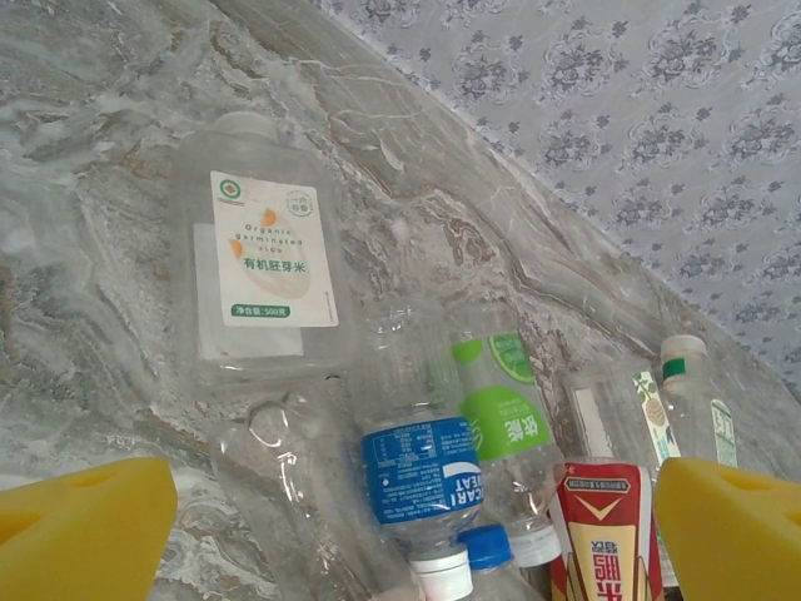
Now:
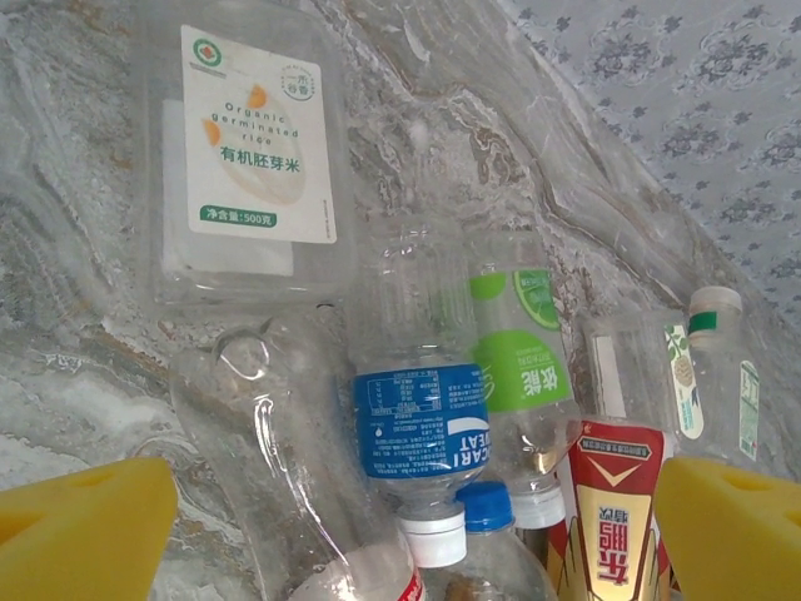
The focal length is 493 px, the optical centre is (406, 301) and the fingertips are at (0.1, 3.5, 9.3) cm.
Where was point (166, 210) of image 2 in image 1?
[202, 311]
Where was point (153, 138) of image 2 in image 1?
[185, 254]
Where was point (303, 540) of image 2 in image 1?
[327, 589]
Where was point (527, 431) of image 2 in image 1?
[517, 475]
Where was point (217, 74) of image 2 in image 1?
[238, 204]
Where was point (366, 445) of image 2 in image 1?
[376, 495]
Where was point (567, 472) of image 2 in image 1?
[558, 511]
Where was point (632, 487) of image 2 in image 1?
[617, 519]
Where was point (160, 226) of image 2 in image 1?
[196, 323]
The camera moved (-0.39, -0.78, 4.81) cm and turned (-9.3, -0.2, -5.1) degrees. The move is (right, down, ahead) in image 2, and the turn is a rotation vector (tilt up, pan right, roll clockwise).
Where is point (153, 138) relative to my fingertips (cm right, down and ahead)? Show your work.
Same point in image 1: (185, 254)
Lens distortion: small
Without the rotation = (185, 254) rotated by (9.3, 0.2, 5.1) degrees = (189, 151)
Shift in x = 189 − 153 = 36 px
Pixels from centre = 189 − 406 = -217 px
Depth = (focal length × move right − pixels from centre × move ahead) / shift = (493 × (-0.39) − (-217) × 4.81) / 36 = (-192.27 − (-1043.77)) / 36 = 851.5 / 36 = 23.7 cm
Right of the camera ≈ -12.4 cm
Down from the camera ≈ -7.9 cm
Offset = (right, down, depth) − fingertips = (-12.4, -7.9, 23.7) − (0.1, 3.5, 9.3) = (-12.5, -11.4, 14.4) cm
Between the fingers? no
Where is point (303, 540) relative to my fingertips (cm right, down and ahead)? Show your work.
Same point in image 1: (327, 589)
Lens distortion: small
Without the rotation = (327, 589) rotated by (9.3, 0.2, 5.1) degrees = (315, 483)
Shift in y = 483 − 540 = -57 px
Pixels from centre = 483 − 301 = 182 px
Depth = (focal length × move down − pixels from centre × move ahead) / shift = (493 × (-0.78) − 182 × 4.81) / (-57) = (-384.54 − 875.42) / (-57) = -1259.96 / (-57) = 22.1 cm
Right of the camera = (x − centre x) × depth / focal length = (303 − 406) × 22.1 / 493 = -4.6 cm
Down from the camera = (y − centre y) × depth / focal length = (540 − 301) × 22.1 / 493 = 10.7 cm
Offset = (right, down, depth) − fingertips = (-4.6, 10.7, 22.1) − (0.1, 3.5, 9.3) = (-4.7, 7.2, 12.8) cm
Between the fingers? no
